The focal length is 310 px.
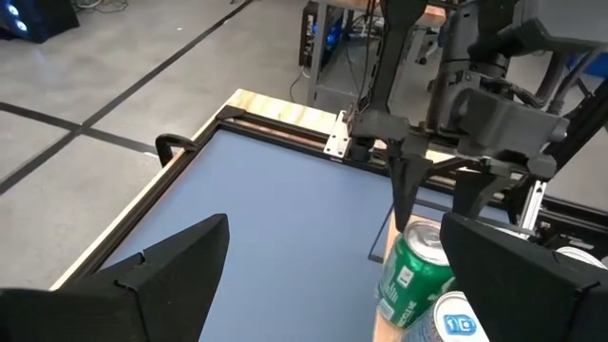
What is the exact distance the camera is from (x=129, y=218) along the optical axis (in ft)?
1.84

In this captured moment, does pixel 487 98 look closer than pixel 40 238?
Yes

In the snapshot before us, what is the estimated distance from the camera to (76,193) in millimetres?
1604

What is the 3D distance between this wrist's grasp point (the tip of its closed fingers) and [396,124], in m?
0.21

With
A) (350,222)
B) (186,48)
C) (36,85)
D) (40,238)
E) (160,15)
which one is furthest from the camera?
(160,15)

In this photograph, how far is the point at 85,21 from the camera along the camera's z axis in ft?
9.56

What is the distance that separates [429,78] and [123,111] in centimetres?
255.1

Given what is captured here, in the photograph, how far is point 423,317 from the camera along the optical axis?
0.26 meters

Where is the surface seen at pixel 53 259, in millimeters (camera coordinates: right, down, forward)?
(-1131, 385, 1353)

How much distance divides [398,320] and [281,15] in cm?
379.3

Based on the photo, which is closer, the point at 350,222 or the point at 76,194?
the point at 350,222

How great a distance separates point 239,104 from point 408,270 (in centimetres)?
68.1

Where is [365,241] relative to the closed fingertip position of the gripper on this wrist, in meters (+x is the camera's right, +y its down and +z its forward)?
(0.106, 0.117, 0.503)

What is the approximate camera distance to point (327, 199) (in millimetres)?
672

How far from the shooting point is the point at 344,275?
1.840ft

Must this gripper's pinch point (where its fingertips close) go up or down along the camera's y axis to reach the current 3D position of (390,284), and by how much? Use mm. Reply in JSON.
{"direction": "down", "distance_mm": 98}

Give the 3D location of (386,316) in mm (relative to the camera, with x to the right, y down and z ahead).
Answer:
(90, 164, 349)

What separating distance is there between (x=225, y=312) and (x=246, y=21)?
343.0 cm

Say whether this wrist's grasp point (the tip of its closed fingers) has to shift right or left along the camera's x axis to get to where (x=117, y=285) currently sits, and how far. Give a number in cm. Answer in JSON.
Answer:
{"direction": "left", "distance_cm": 4.7}

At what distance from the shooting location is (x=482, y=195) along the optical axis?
0.31m

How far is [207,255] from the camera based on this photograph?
0.09m

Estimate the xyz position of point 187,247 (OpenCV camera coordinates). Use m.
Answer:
(-0.030, 0.019, 0.078)

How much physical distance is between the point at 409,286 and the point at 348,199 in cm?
38.0

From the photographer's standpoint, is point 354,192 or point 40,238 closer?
point 354,192

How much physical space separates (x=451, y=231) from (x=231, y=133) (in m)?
0.73

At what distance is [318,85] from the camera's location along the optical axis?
196.0 cm

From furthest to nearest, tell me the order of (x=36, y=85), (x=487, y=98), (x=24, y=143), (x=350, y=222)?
(x=36, y=85) → (x=24, y=143) → (x=350, y=222) → (x=487, y=98)
